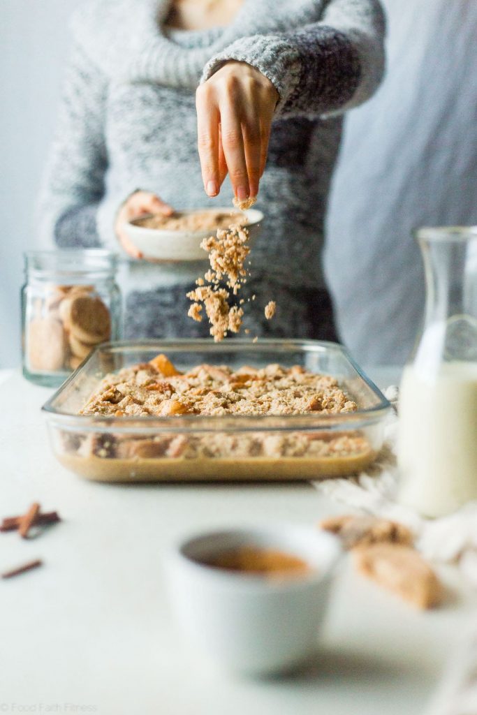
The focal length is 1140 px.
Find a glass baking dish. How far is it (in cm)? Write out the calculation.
Pixel: (217, 433)
Opposite edges: (49, 424), (383, 419)
Span in pixels = sqrt((383 - 49)^2 + (424 - 419)^2) = 334 px
Physical span ≈ 26.3 cm
Distance = focal length * physical span / span in pixels = 1140 * 26.3 / 334 = 89.8 cm
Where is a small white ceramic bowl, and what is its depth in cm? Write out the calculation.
Pixel: (252, 600)
Opposite edges: (172, 608), (328, 588)
Span in pixels = sqrt((328 - 172)^2 + (608 - 588)^2) = 157 px
Physical span ≈ 9.4 cm
Distance = focal length * physical span / span in pixels = 1140 * 9.4 / 157 = 68.3 cm
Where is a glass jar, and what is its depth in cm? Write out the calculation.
Pixel: (67, 310)
Opposite edges: (41, 383), (87, 248)
Span in pixels = sqrt((87 - 41)^2 + (383 - 248)^2) = 143 px
Physical span ≈ 15.2 cm
Distance = focal length * physical span / span in pixels = 1140 * 15.2 / 143 = 121.2 cm
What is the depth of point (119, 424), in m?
0.882
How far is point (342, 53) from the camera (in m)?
1.253
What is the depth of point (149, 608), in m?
0.754
